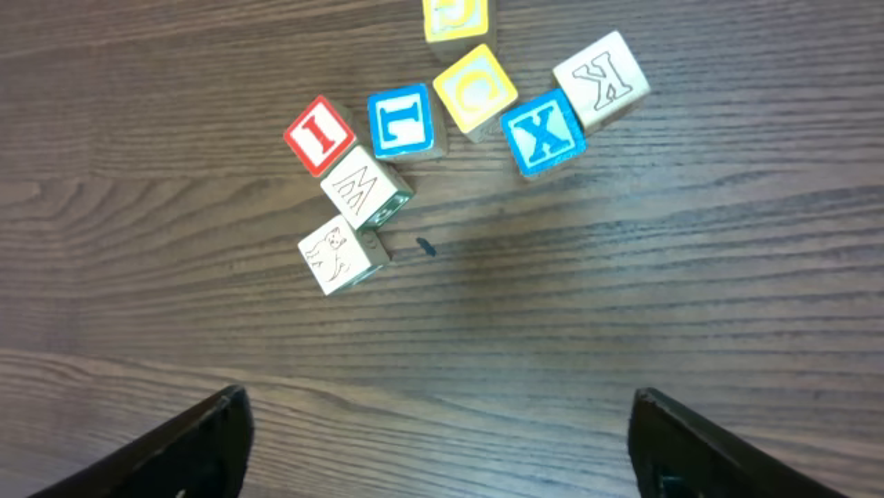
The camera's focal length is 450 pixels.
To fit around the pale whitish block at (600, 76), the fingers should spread 3.0 cm.
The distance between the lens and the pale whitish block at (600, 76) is 18.7 cm.
